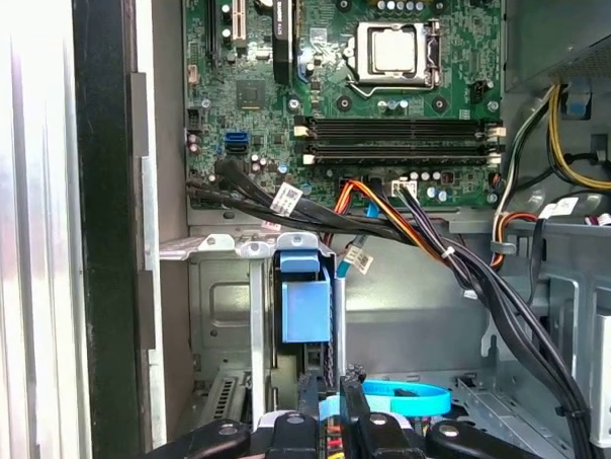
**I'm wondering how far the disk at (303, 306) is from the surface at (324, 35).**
8.9in

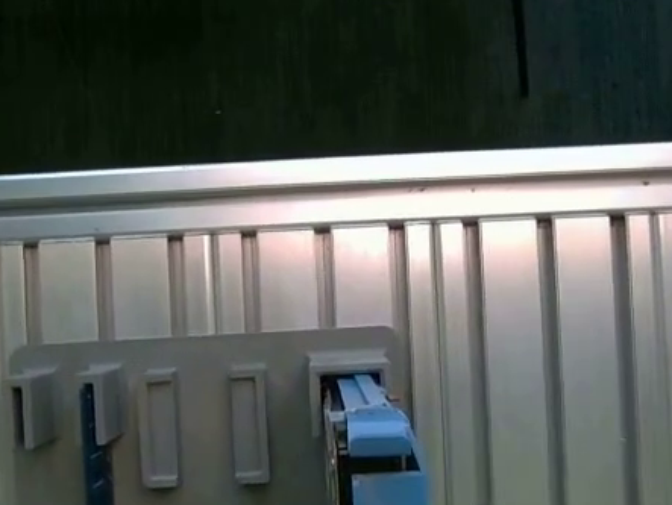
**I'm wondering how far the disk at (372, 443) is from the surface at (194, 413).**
6.8in

